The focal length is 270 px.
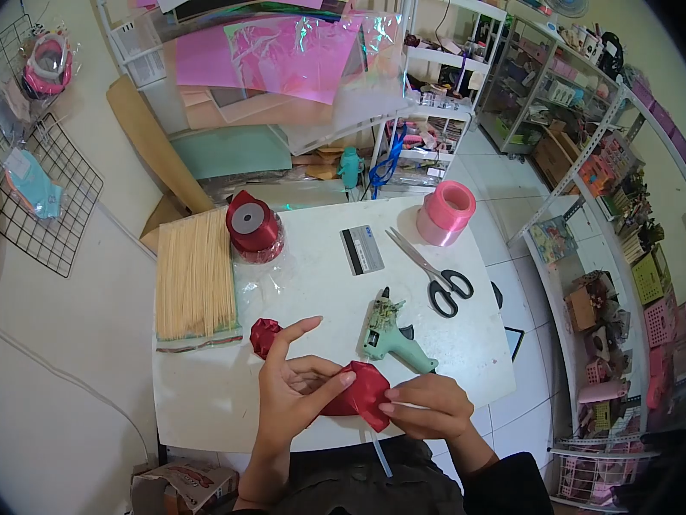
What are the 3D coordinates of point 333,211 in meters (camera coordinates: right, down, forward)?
(-0.017, -0.081, 0.461)

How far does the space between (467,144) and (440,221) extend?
5.094ft

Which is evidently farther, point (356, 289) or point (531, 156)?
point (531, 156)

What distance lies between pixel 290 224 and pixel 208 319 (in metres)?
0.21

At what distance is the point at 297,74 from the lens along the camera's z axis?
67.6 centimetres

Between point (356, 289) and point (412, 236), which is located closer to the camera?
point (356, 289)

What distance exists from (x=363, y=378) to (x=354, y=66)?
830mm

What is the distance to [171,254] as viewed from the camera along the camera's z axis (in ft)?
1.25

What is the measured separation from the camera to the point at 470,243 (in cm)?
44.7

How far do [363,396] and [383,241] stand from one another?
276mm

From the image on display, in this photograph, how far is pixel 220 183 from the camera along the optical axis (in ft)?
4.11

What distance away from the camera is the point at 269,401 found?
0.645ft

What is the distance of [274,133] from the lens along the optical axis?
3.056 ft

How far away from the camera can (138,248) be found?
0.81 meters

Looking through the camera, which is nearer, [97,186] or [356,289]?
[356,289]

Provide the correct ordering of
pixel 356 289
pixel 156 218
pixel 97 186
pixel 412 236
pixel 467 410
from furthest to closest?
pixel 156 218 → pixel 97 186 → pixel 412 236 → pixel 356 289 → pixel 467 410

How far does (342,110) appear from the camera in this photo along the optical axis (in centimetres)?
85.1

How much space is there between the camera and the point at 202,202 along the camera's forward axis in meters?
1.03

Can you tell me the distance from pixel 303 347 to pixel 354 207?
25.5 centimetres

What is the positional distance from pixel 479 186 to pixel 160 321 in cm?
164.4

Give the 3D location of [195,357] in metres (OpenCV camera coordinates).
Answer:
(-0.220, 0.153, 0.334)

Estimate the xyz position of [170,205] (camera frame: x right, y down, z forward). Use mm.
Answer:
(-779, -234, 994)

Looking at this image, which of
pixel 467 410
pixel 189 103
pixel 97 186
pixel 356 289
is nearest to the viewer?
pixel 467 410
